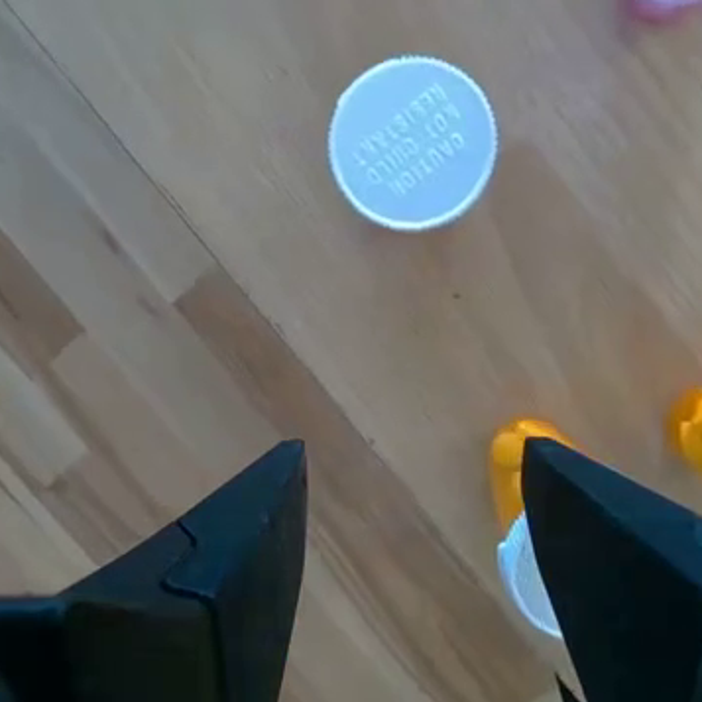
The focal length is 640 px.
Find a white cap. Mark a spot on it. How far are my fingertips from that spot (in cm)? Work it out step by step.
Where the fingertips would meet: at (426, 463), depth ≈ 10.9 cm
White cap: at (411, 124), depth ≈ 9.8 cm
Forward = object depth − fingertip depth = 9.8 − 10.9 = -1.1 cm
Right of the fingertips ≈ -0.3 cm
Down from the fingertips ≈ -5.4 cm
Straight-line distance = √(forward² + right² + down²) = √((-1.1)² + (-0.3)² + (-5.4)²) = 5.5 cm
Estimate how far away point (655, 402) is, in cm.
16.5
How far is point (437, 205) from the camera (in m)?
0.10
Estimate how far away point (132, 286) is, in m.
0.32
